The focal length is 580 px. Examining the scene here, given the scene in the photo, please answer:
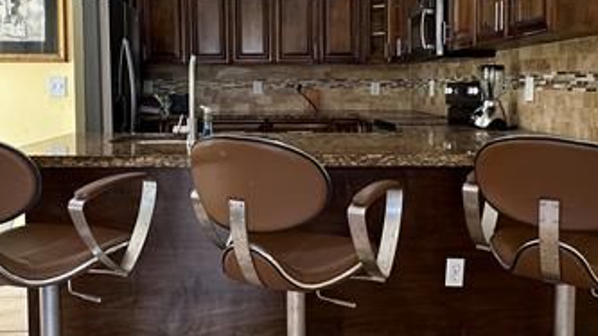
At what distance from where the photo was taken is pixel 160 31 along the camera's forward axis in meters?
5.13

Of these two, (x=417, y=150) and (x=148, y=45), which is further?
(x=148, y=45)

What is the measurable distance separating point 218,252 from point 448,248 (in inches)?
35.4

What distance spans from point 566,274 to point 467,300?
800 mm

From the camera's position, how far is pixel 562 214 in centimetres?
152

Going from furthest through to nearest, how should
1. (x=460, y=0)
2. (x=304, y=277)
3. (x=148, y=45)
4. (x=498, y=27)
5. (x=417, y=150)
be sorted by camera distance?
(x=148, y=45), (x=460, y=0), (x=498, y=27), (x=417, y=150), (x=304, y=277)

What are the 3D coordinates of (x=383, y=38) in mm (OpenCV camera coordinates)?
(760, -1171, 5142)

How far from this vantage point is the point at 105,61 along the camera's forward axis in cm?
389

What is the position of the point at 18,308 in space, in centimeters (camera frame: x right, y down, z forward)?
(-145, 72, 310)

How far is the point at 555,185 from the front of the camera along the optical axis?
1.50m

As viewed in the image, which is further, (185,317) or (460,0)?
(460,0)

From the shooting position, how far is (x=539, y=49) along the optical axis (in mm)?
2919

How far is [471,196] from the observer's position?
5.83 feet

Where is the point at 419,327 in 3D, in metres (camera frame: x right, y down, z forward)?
(0.48, 0.62, 2.36)

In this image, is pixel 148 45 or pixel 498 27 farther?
pixel 148 45

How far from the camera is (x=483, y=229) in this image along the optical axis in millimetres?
1847

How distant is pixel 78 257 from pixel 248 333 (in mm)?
905

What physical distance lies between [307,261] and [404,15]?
3446 mm

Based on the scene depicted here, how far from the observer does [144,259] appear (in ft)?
7.49

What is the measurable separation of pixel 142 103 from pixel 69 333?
3.05 m

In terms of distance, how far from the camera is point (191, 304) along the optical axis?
232 cm

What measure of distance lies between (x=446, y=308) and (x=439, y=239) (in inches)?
11.1

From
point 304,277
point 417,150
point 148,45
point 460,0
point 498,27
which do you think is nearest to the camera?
point 304,277
